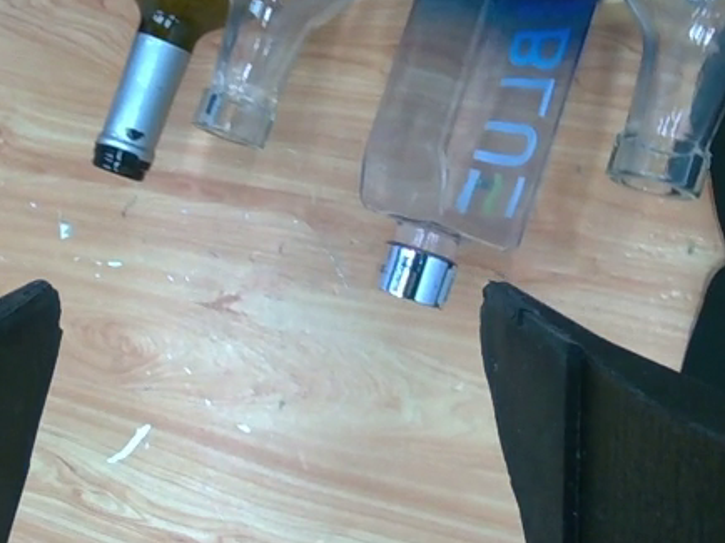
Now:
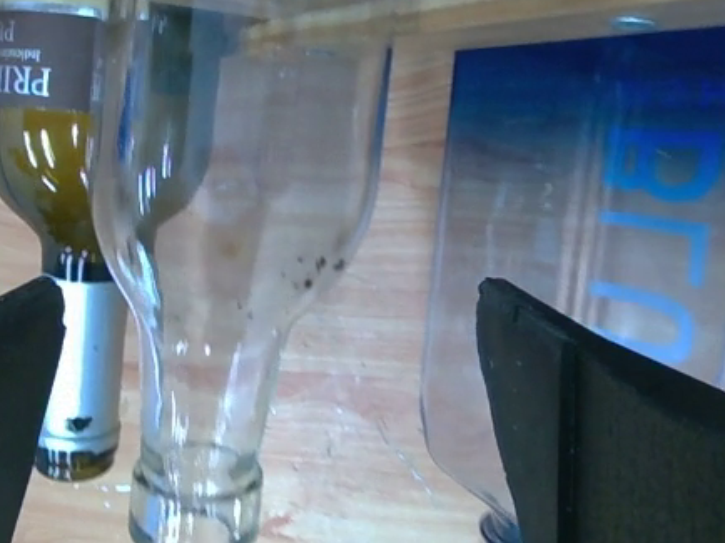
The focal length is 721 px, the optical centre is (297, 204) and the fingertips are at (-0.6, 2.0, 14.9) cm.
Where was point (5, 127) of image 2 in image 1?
out of view
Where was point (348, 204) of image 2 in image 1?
out of view
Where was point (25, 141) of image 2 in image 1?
out of view
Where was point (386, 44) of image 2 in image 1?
out of view
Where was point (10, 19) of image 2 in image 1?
out of view
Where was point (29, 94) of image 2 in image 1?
out of view
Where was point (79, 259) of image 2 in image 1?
[167, 20]
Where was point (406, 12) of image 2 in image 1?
out of view
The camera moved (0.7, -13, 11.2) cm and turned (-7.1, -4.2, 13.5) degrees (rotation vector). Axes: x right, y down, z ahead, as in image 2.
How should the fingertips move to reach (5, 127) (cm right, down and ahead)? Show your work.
In image 1: out of view, so can't triangulate
Depth ≈ 20.7 cm
Right of the camera = (x - centre x) × depth / focal length = (5 - 297) × 20.7 / 721 = -8.4 cm
Down from the camera = (y - centre y) × depth / focal length = (127 - 204) × 20.7 / 721 = -2.2 cm
From the fingertips = (right, down, depth) - fingertips = (-8.4, -2.2, 20.7) - (-0.6, 2.0, 14.9) = (-7.8, -4.2, 5.8) cm
Between the fingers? no
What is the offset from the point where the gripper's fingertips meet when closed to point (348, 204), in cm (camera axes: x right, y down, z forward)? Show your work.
In image 1: out of view, so can't triangulate
Depth ≈ 14.7 cm
Right of the camera = (x - centre x) × depth / focal length = (348 - 297) × 14.7 / 721 = 1.0 cm
Down from the camera = (y - centre y) × depth / focal length = (204 - 204) × 14.7 / 721 = 0.0 cm
From the fingertips = (right, down, depth) - fingertips = (1.0, 0.0, 14.7) - (-0.6, 2.0, 14.9) = (1.6, -2.0, -0.2) cm
Between the fingers? maybe
